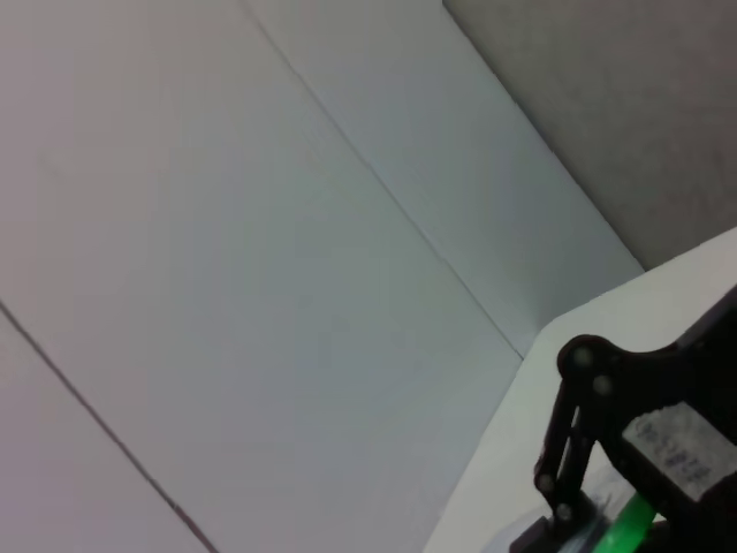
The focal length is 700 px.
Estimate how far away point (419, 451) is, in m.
0.579
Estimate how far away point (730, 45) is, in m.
0.779
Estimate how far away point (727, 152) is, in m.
0.826
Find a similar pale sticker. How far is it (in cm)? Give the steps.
Position in the image: (674, 447)
Opposite edges: (661, 472), (706, 421)
Span in the image = √((706 - 661)² + (472 - 421)²) = 68 px
True span ≈ 1.7 cm
Distance from the camera = focal length · true span / span in the image = 700 · 1.7 / 68 = 17.5 cm
